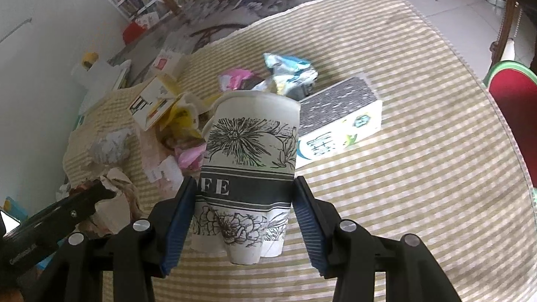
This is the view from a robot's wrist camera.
Question: In terms of depth, which comes first from the camera: the paper cup @ <249, 168> or the striped tablecloth @ <410, 135>?
Answer: The paper cup is nearer the lens.

Question: Looking at the paper cup @ <249, 168>, how wide is it?
Answer: I'd say 4.5 centimetres.

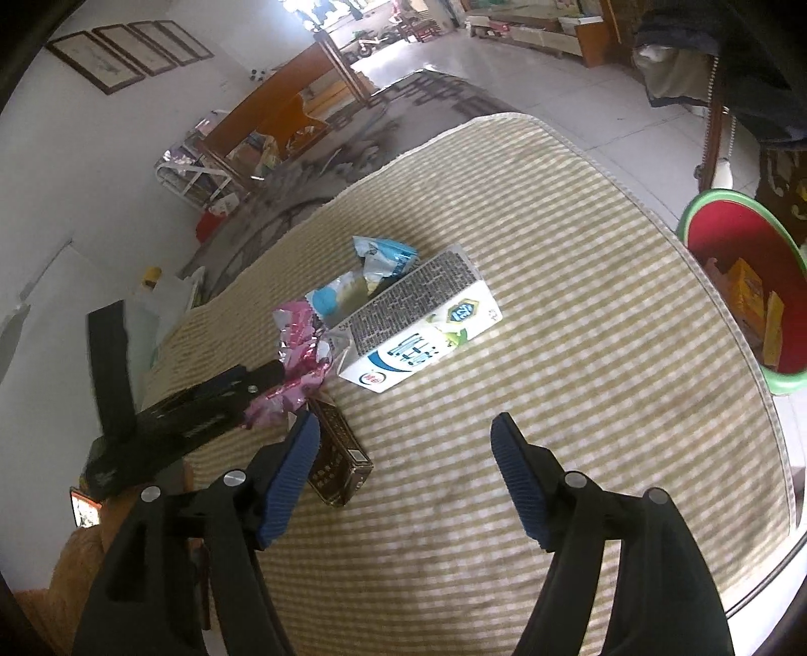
Question: In terms of depth, which comes first from the camera: the dark box @ <338, 465> or the pink wrapper @ <298, 364>?
Answer: The dark box is nearer the lens.

Question: Looking at the carton @ <419, 328>, how wide is it?
Answer: I'd say 6.1 centimetres.

